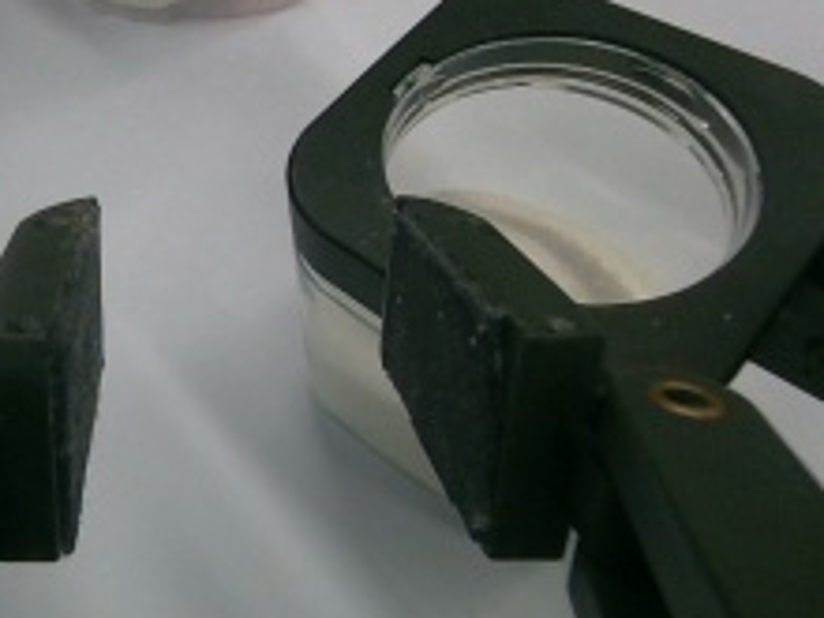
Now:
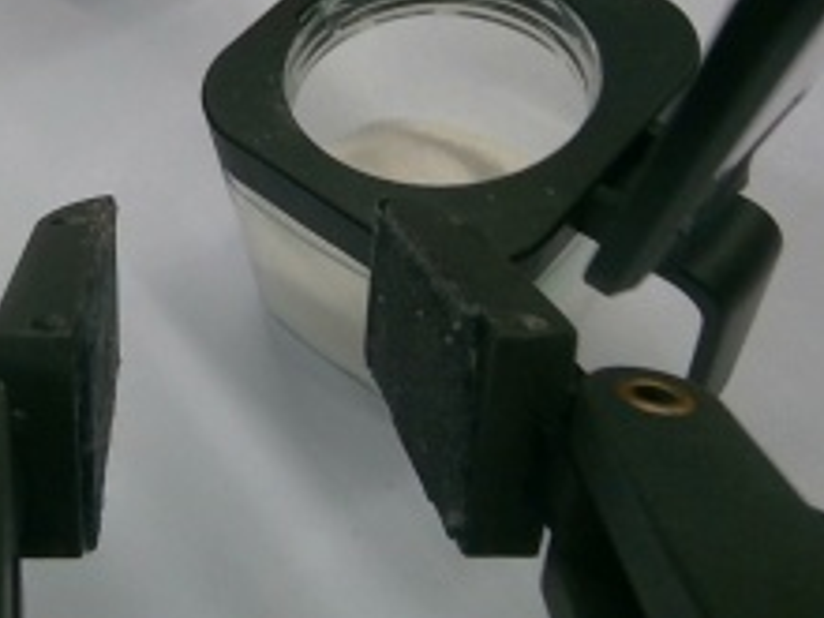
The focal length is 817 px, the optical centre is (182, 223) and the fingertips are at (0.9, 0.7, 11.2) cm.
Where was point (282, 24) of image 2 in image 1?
[373, 97]
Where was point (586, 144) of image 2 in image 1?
[753, 258]
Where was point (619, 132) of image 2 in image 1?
[793, 246]
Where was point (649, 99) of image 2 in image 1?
[823, 205]
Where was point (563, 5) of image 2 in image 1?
[698, 88]
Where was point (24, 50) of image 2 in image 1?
[28, 94]
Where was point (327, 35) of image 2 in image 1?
[417, 109]
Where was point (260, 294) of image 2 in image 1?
[312, 387]
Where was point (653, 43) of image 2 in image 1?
[817, 138]
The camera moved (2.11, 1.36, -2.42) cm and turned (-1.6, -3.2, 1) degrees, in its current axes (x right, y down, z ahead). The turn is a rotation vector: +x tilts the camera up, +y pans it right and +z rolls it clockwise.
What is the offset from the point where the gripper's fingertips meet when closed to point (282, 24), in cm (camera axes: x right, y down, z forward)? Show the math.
Match in image 1: (373, 97)
Lens distortion: small
With the camera's turn undone = (373, 97) rotated by (1.6, 3.2, -1) degrees = (420, 68)
Parallax in x = 420 - 282 = 138 px
Pixels from centre = 420 - 182 = 238 px
Depth = (focal length × move right - pixels from centre × move ahead) / parallax = (817 × 2.11 - 238 × (-2.42)) / 138 = (1723.87 - (-575.96)) / 138 = 2299.83 / 138 = 16.7 cm
Right of the camera = (x - centre x) × depth / focal length = (282 - 182) × 16.7 / 817 = 2.0 cm
Down from the camera = (y - centre y) × depth / focal length = (24 - 223) × 16.7 / 817 = -4.1 cm
Offset = (right, down, depth) - fingertips = (2.0, -4.1, 16.7) - (0.9, 0.7, 11.2) = (1.1, -4.8, 5.5) cm
Between the fingers? no
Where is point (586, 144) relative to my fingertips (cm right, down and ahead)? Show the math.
Match in image 1: (753, 258)
Lens distortion: small
With the camera's turn undone = (753, 258) rotated by (1.6, 3.2, -1) degrees = (824, 225)
Parallax in x = 824 - 586 = 238 px
Pixels from centre = 824 - 182 = 642 px
Depth = (focal length × move right - pixels from centre × move ahead) / parallax = (817 × 2.11 - 642 × (-2.42)) / 238 = (1723.87 - (-1553.64)) / 238 = 3277.51 / 238 = 13.8 cm
Right of the camera = (x - centre x) × depth / focal length = (586 - 182) × 13.8 / 817 = 6.8 cm
Down from the camera = (y - centre y) × depth / focal length = (144 - 223) × 13.8 / 817 = -1.3 cm
Offset = (right, down, depth) - fingertips = (6.8, -1.3, 13.8) - (0.9, 0.7, 11.2) = (5.9, -2.0, 2.6) cm
Between the fingers? no
